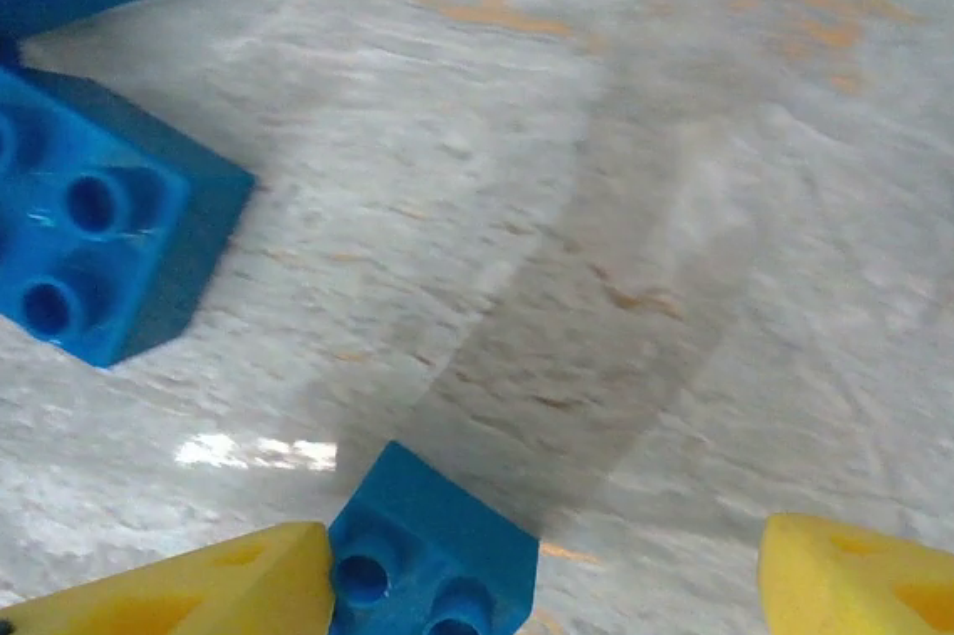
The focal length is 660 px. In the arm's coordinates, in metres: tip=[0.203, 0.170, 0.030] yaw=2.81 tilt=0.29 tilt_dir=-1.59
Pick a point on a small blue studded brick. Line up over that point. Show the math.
Small blue studded brick: at (428, 578)
Going straight down, the gripper lands at: (555, 490)
Gap right in the picture ~ -0.017 m
Gap up in the picture ~ -0.005 m
Picture right, in the arm's axes = (cos(yaw), sin(yaw)) = (cos(2.81), sin(2.81)) = (-0.946, 0.326)
Picture up, in the arm's axes = (-sin(yaw), cos(yaw)) = (-0.326, -0.946)
Move = gap right * picture right + gap up * picture up = -0.017 * (-0.946, 0.326) + (-0.005) * (-0.326, -0.946) = (0.018, -0.001) m
Target = tip + move = (0.203, 0.170) + (0.018, -0.001) = (0.221, 0.169) m
Length of the move = sqrt(0.018**2 + (-0.001)**2) = 0.018 m
Lined up before moving (within 0.02 m)? 0.018 < 0.02, so yes
